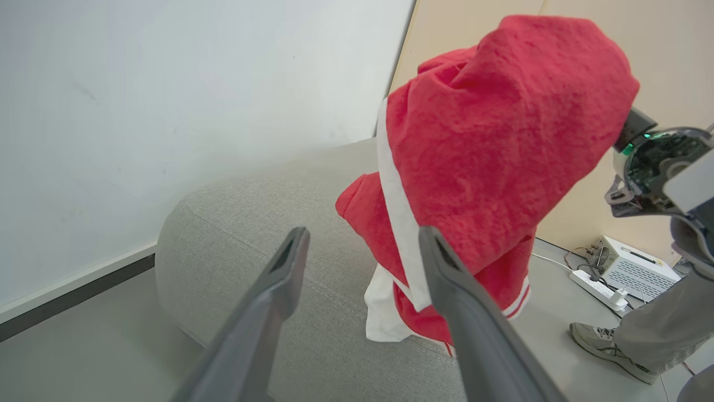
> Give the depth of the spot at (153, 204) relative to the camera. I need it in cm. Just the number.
62.4
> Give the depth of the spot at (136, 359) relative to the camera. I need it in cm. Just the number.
50.0
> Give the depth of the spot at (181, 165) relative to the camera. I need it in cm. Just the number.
64.8
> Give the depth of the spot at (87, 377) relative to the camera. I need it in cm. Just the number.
44.9
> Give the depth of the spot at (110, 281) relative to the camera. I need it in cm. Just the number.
59.3
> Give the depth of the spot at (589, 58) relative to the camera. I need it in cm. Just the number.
15.8
